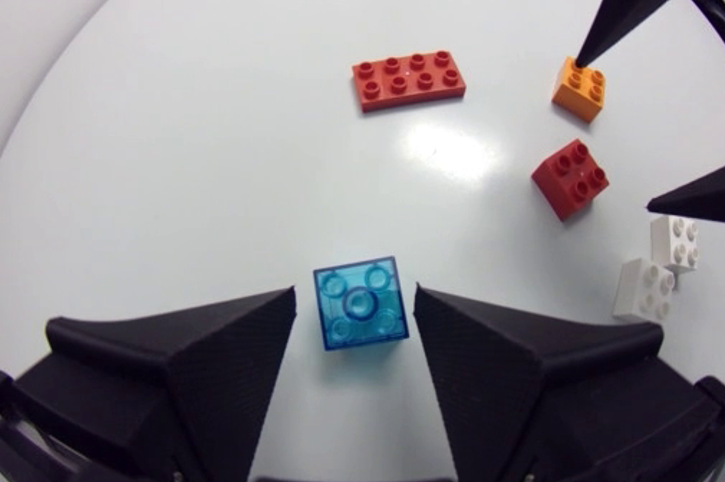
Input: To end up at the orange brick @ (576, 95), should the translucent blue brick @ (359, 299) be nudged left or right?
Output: right
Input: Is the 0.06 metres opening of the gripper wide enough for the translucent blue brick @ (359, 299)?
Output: Yes.
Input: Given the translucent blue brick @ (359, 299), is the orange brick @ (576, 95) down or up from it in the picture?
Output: up
